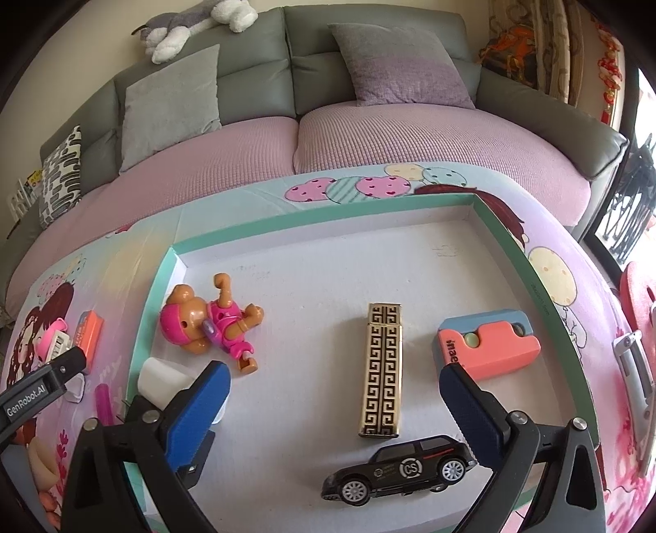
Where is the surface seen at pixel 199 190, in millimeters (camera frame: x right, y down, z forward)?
(-224, -168, 359)

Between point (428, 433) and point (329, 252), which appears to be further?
point (329, 252)

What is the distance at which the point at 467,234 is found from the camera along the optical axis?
204 millimetres

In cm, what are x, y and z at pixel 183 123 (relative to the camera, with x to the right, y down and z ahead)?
(-45.3, -50.8, 54.4)

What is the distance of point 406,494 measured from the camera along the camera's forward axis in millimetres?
89

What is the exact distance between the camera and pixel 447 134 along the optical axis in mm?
387

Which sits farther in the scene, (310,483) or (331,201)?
(331,201)

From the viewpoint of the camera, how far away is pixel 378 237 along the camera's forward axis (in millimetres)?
211

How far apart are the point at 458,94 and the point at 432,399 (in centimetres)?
87.8

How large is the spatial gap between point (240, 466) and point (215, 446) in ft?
0.070

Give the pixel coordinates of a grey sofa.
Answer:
[254,69]

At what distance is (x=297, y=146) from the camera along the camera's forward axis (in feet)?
1.597

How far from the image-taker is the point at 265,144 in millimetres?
455

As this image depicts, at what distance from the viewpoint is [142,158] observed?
0.556 meters

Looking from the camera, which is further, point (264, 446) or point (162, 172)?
point (162, 172)

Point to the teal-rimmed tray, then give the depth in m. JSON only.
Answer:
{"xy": [328, 211], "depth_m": 0.201}

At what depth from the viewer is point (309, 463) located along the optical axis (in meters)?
0.116

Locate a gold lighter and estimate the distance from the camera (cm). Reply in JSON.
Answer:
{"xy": [381, 369], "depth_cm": 13.0}

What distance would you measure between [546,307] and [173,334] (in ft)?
0.835

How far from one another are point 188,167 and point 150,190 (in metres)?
0.094
